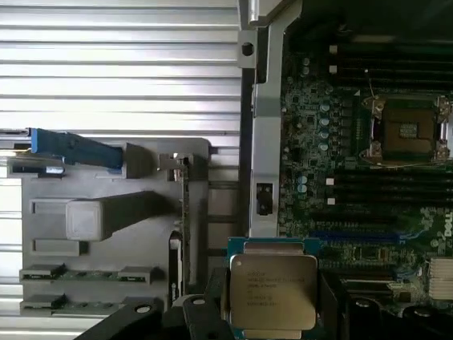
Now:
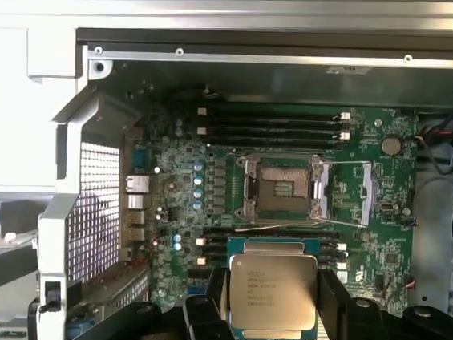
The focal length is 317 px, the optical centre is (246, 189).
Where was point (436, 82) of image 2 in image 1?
out of view
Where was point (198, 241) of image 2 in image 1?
[328, 181]
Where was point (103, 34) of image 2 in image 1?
out of view
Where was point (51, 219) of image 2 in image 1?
[265, 117]
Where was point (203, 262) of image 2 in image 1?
[333, 202]
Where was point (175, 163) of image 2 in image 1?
[299, 104]
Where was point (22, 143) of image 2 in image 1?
[135, 87]
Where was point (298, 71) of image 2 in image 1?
out of view
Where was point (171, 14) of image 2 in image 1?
out of view
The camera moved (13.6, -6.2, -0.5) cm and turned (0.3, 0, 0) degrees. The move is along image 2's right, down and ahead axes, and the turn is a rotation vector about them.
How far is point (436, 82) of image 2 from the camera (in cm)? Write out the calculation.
In image 1: out of view, so can't triangulate
Depth by eye ≈ 24.9 cm
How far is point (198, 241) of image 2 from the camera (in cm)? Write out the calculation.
In image 1: (328, 181)
Lens distortion: small
Without the rotation = (328, 181) rotated by (-0.3, 0, 0) degrees = (328, 183)
Disparity in x = 328 − 198 = 130 px
Pixels from centre = 328 − 246 = 82 px
Depth = (focal length × move right − pixels from centre × move ahead) / disparity = (317 × 13.6 − 82 × (-0.5)) / 130 = (4311.2 − (-41)) / 130 = 4352.2 / 130 = 33.5 cm
